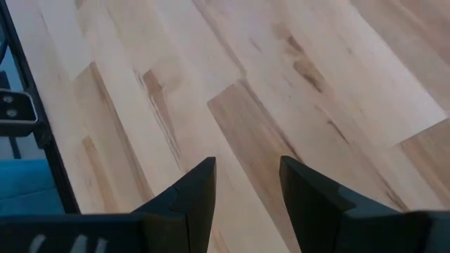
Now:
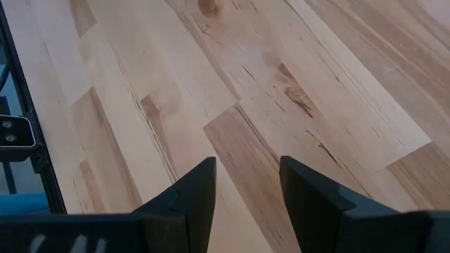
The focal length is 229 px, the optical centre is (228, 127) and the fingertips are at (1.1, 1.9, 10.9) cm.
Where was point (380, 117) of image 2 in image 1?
[394, 91]
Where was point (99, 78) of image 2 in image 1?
[99, 51]
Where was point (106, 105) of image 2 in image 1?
[107, 80]
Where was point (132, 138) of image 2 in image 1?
[134, 114]
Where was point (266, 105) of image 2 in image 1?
[272, 80]
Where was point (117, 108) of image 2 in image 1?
[118, 84]
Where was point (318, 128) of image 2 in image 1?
[327, 104]
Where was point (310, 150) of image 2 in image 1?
[318, 126]
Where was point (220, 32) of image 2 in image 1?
[224, 2]
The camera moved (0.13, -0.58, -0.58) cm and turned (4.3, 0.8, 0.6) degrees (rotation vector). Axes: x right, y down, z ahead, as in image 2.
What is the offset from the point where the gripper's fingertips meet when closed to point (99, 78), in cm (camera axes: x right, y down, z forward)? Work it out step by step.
Same point in image 1: (99, 51)
Lens distortion: small
With the camera's turn undone = (99, 51) rotated by (-4.3, -0.8, -0.6) degrees = (97, 70)
Shift in y = 70 - 78 = -8 px, too small to triangulate
Depth ~ 25.6 cm
Right of the camera ~ -14.6 cm
Down from the camera ~ -5.6 cm
Offset = (right, down, depth) - fingertips = (-14.6, -5.6, 25.6) - (1.1, 1.9, 10.9) = (-15.7, -7.5, 14.7) cm
Between the fingers? no
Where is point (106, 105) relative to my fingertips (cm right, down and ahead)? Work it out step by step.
Same point in image 1: (107, 80)
Lens distortion: small
With the camera's turn undone = (107, 80) rotated by (-4.3, -0.8, -0.6) degrees = (104, 99)
Shift in y = 99 - 105 = -6 px, too small to triangulate
Depth ~ 24.7 cm
Right of the camera ~ -13.3 cm
Down from the camera ~ -2.5 cm
Offset = (right, down, depth) - fingertips = (-13.3, -2.5, 24.7) - (1.1, 1.9, 10.9) = (-14.4, -4.4, 13.8) cm
Between the fingers? no
